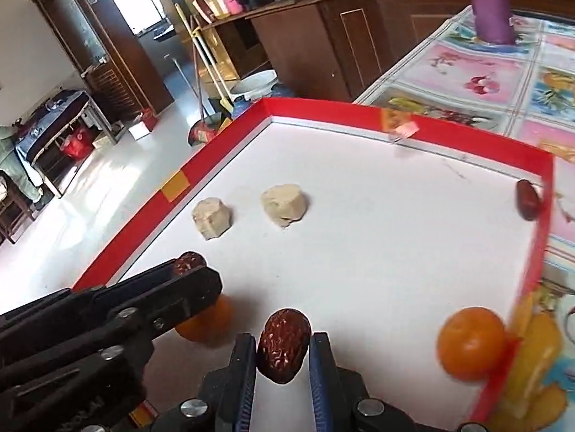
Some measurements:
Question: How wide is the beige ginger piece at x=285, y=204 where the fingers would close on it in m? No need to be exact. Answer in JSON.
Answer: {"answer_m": 0.03}

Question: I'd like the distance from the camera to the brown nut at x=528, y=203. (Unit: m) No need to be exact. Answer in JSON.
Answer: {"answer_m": 0.17}

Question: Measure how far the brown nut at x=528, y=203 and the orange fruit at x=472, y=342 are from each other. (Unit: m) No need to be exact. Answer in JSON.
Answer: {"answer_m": 0.11}

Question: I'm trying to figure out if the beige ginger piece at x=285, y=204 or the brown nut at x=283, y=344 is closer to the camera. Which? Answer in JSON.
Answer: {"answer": "brown nut"}

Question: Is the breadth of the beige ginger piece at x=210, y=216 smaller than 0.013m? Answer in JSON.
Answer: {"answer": false}

